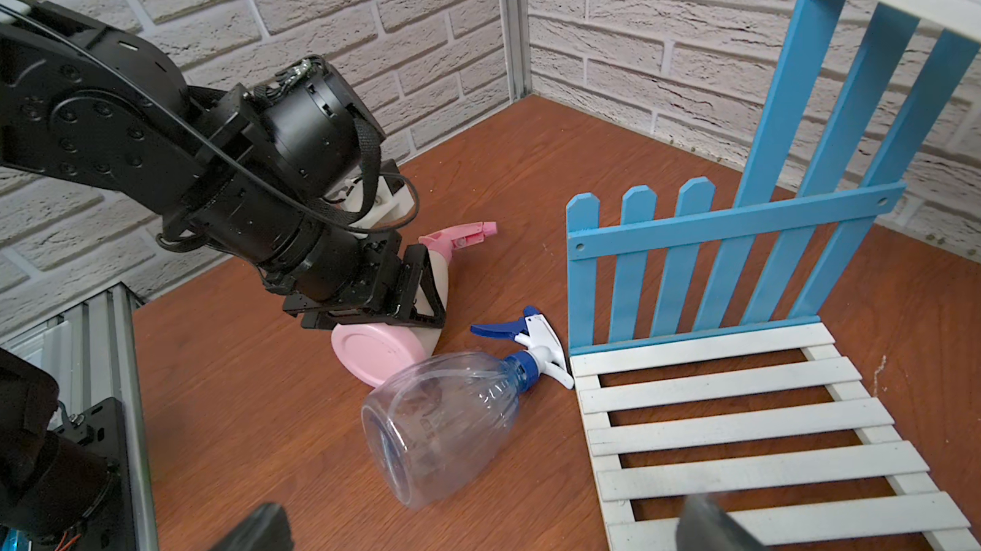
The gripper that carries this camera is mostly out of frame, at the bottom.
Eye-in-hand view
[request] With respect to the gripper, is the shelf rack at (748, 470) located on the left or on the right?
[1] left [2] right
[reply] 2
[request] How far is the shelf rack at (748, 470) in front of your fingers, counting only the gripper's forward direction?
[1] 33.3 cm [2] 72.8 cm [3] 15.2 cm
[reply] 3
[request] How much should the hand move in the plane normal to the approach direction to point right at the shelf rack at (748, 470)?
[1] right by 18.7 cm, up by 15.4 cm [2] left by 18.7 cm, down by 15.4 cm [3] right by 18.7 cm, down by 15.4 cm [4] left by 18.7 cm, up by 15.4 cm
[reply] 3
